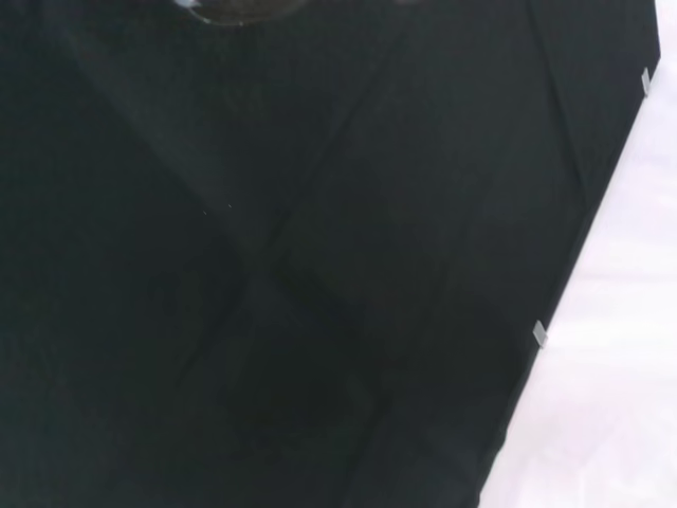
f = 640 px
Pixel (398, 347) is 0 cm above the table.
